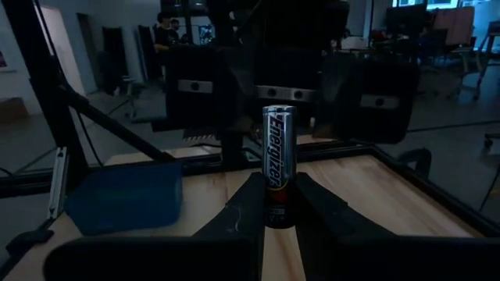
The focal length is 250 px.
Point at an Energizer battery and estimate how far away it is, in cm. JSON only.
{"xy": [278, 133], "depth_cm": 10.3}
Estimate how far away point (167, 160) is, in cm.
61.4
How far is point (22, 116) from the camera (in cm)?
425.4
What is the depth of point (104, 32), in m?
4.523
